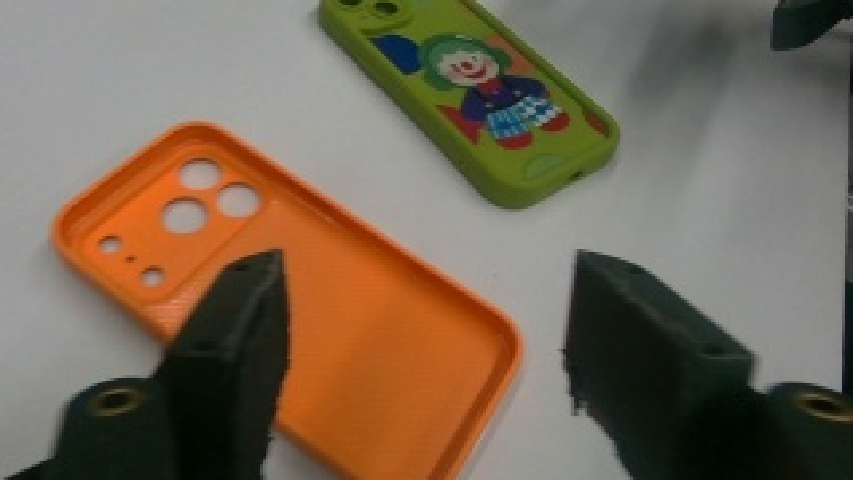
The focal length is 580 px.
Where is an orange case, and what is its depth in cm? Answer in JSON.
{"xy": [403, 347], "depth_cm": 19.6}
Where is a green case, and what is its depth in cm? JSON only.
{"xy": [527, 135], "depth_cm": 24.8}
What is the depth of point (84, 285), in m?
0.194
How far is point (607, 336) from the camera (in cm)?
8.8
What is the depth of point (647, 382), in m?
0.078
